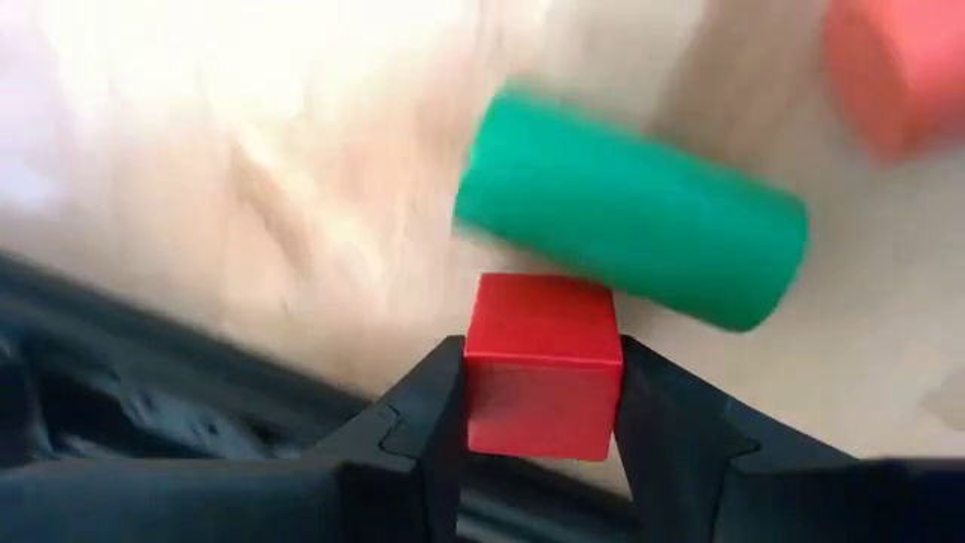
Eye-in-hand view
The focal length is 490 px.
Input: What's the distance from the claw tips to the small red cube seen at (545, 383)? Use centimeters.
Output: 1.9 centimeters
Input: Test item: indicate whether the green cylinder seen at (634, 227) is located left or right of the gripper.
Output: Right
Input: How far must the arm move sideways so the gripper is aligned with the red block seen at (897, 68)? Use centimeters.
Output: Right by 5.2 centimeters
